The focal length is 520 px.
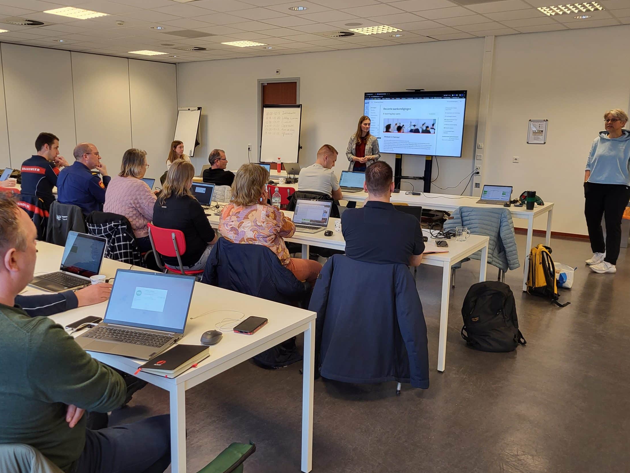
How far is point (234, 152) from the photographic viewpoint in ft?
36.1

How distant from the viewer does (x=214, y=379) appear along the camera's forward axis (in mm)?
3110

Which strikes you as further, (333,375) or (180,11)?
(180,11)

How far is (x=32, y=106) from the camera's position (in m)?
9.30

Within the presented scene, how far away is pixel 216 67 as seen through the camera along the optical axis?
11.0 meters

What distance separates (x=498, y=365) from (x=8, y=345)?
3032mm

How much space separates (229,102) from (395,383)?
8.90m

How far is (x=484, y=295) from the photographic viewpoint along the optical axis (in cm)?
368

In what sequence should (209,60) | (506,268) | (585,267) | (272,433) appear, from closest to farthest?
(272,433) < (506,268) < (585,267) < (209,60)

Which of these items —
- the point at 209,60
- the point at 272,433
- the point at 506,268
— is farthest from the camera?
the point at 209,60

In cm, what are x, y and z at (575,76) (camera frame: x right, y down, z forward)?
(357, -220, 725)

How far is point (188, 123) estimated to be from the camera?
11429 millimetres

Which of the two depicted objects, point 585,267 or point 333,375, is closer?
point 333,375

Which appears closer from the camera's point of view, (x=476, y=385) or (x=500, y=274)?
(x=476, y=385)

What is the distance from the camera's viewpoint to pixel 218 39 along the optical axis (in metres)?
8.25

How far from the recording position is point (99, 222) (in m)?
3.86

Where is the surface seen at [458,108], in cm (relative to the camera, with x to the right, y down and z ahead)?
(218, -195, 796)

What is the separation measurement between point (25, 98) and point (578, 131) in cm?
915

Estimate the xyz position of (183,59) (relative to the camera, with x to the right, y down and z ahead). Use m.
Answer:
(-2.82, -3.79, 10.99)

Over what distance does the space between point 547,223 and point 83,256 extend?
5242mm

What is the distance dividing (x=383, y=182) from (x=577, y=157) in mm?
5761

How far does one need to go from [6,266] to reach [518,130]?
778cm

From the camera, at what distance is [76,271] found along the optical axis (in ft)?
8.88
